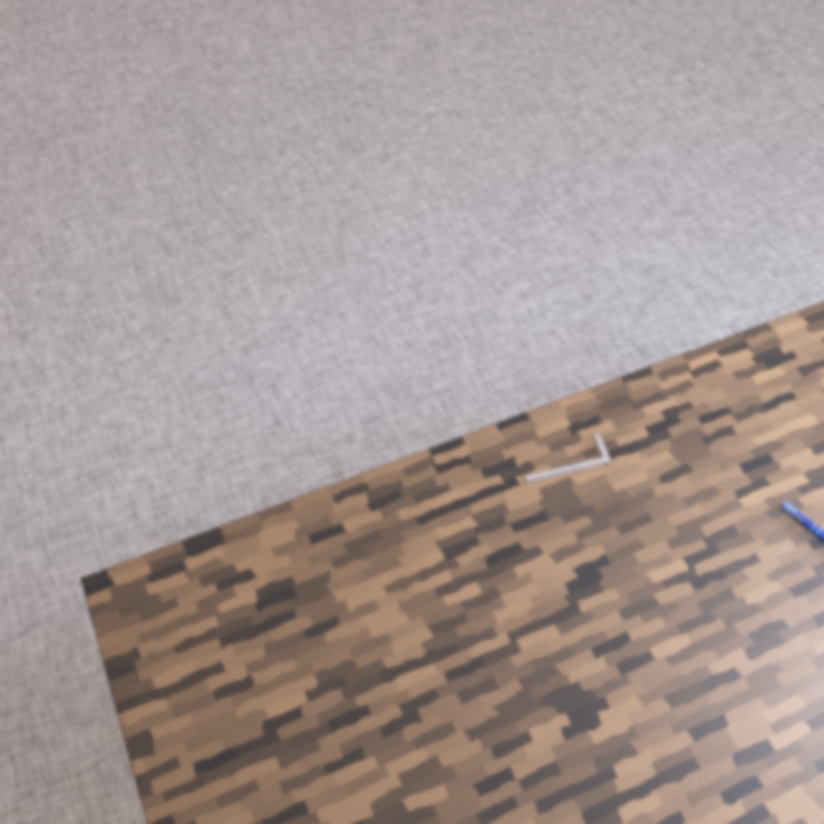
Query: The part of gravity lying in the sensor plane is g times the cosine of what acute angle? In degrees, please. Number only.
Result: 55
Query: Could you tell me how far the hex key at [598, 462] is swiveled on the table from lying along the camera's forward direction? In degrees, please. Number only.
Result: 78
